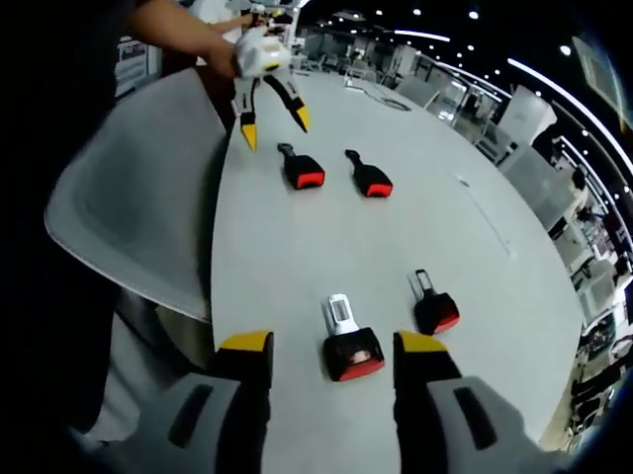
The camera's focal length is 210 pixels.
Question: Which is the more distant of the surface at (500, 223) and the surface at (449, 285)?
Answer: the surface at (500, 223)

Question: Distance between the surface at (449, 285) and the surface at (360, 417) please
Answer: about 21.3 cm

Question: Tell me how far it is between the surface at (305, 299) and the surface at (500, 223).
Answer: about 54.8 cm

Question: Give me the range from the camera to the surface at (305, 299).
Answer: about 21.4 cm

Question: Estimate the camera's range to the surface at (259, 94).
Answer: about 63.5 cm

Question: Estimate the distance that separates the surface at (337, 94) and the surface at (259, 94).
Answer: about 36.4 cm

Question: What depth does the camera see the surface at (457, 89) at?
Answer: about 373.0 cm

